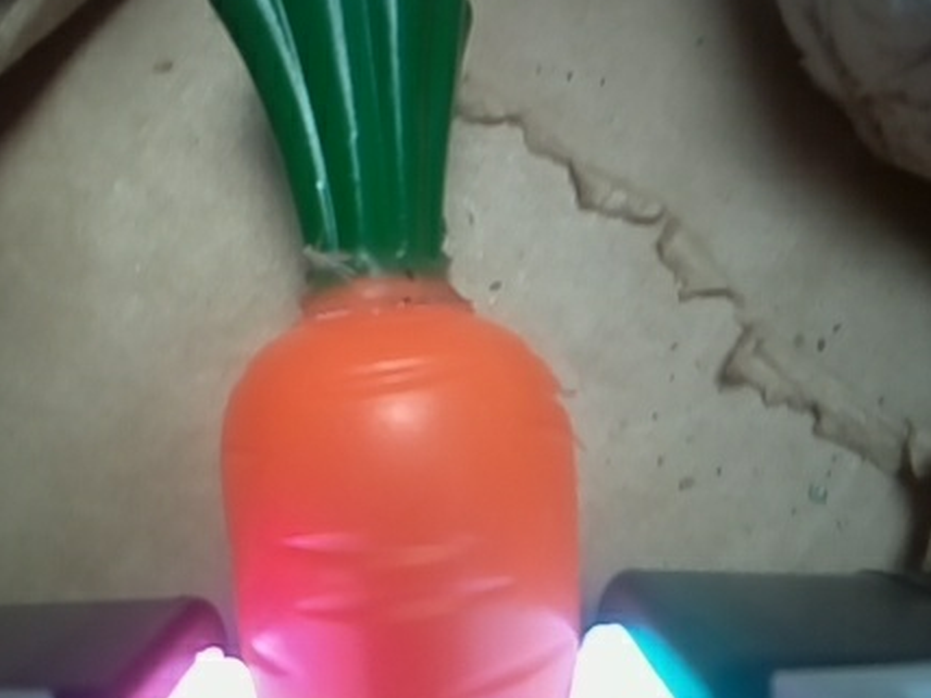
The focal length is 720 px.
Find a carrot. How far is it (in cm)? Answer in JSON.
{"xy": [401, 485], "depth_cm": 5.5}
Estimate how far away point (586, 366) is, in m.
0.073
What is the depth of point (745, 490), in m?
0.072
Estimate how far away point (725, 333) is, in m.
0.073
